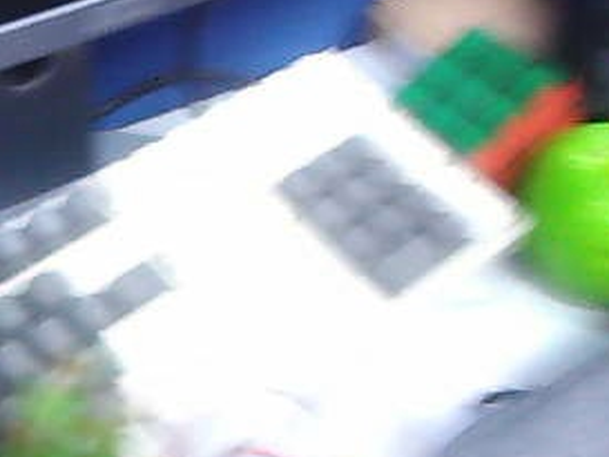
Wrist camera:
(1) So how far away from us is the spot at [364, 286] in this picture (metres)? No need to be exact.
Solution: 0.43 metres
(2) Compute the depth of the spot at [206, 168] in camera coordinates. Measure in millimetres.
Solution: 451 millimetres
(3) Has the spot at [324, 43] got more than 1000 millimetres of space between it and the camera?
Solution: no
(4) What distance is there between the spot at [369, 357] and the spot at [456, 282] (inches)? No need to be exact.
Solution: 2 inches
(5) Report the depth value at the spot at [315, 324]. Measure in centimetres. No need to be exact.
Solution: 42 centimetres
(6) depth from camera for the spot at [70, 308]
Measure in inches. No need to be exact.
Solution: 15 inches
